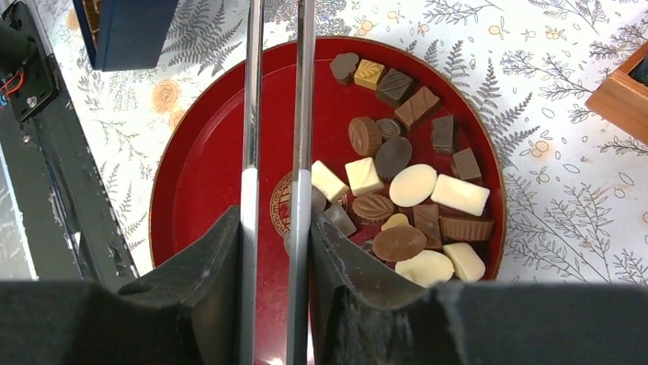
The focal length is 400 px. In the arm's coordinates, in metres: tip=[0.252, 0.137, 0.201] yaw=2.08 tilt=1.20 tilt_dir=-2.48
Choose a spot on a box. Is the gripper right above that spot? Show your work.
Box: at (624, 100)
Where the gripper would land: (275, 216)
Gap right in the image ≈ 0.180 m
Gap up in the image ≈ 0.090 m
Image right, in the arm's axes = (cos(yaw), sin(yaw)) = (cos(2.08), sin(2.08)) = (-0.487, 0.873)
Image up, in the arm's axes = (-sin(yaw), cos(yaw)) = (-0.873, -0.487)
Move = gap right * image right + gap up * image up = 0.180 * (-0.487, 0.873) + 0.090 * (-0.873, -0.487) = (-0.166, 0.113) m
Target = tip + move = (0.252, 0.137) + (-0.166, 0.113) = (0.086, 0.250) m
Distance to move = sqrt((-0.166)^2 + 0.113^2) = 0.201 m
Lined up (within 0.02 m)? 0.201 >= 0.02, so no
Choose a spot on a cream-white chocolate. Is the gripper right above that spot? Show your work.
Cream-white chocolate: at (461, 195)
Where the gripper would land: (275, 216)
Gap right in the image ≈ 0.077 m
Gap up in the image ≈ 0.039 m
Image right, in the arm's axes = (cos(yaw), sin(yaw)) = (cos(2.08), sin(2.08)) = (-0.487, 0.873)
Image up, in the arm's axes = (-sin(yaw), cos(yaw)) = (-0.873, -0.487)
Move = gap right * image right + gap up * image up = 0.077 * (-0.487, 0.873) + 0.039 * (-0.873, -0.487) = (-0.072, 0.048) m
Target = tip + move = (0.252, 0.137) + (-0.072, 0.048) = (0.180, 0.185) m
Distance to move = sqrt((-0.072)^2 + 0.048^2) = 0.087 m
Lined up (within 0.02 m)? 0.087 >= 0.02, so no
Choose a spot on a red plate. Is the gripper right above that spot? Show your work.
Red plate: at (199, 172)
Where the gripper would land: (275, 216)
Gap right in the image ≈ -0.158 m
Gap up in the image ≈ 0.085 m
Image right, in the arm's axes = (cos(yaw), sin(yaw)) = (cos(2.08), sin(2.08)) = (-0.487, 0.873)
Image up, in the arm's axes = (-sin(yaw), cos(yaw)) = (-0.873, -0.487)
Move = gap right * image right + gap up * image up = -0.158 * (-0.487, 0.873) + 0.085 * (-0.873, -0.487) = (0.003, -0.179) m
Target = tip + move = (0.252, 0.137) + (0.003, -0.179) = (0.255, -0.042) m
Distance to move = sqrt(0.003^2 + (-0.179)^2) = 0.179 m
Lined up (within 0.02 m)? 0.179 >= 0.02, so no
